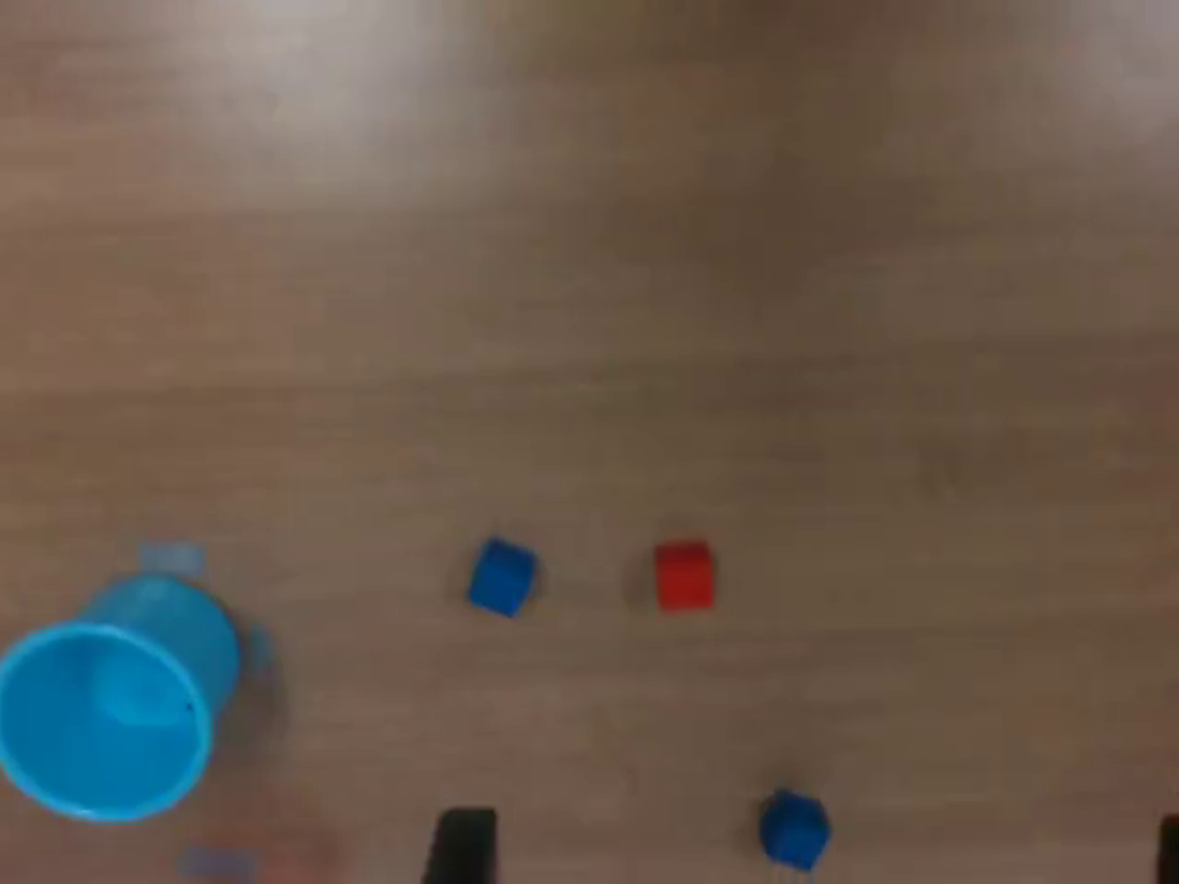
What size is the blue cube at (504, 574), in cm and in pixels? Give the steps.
Real span ≈ 3.5 cm
Edges: (491, 611), (515, 545)
Apparent span = √((515 - 491)² + (611 - 545)²) = 70 px
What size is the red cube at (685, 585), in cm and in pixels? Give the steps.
Real span ≈ 3.3 cm
Edges: (685, 542), (685, 610)
Apparent span = 610 - 542 = 68 px
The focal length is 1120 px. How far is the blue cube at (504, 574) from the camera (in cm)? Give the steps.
Depth = focal length · real span / apparent span = 1120 · 3.5 / 70 = 56.0 cm
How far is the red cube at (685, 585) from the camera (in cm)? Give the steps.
Depth = focal length · real span / apparent span = 1120 · 3.3 / 68 = 54.4 cm
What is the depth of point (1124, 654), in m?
0.571
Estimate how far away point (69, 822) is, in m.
0.595
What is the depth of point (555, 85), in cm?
49.2
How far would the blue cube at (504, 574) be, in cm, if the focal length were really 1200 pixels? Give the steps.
Depth = focal length · real span / apparent span = 1200 · 3.5 / 70 = 60.0 cm
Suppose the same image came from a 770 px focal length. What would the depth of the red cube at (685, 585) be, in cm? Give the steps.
Depth = focal length · real span / apparent span = 770 · 3.3 / 68 = 37.4 cm
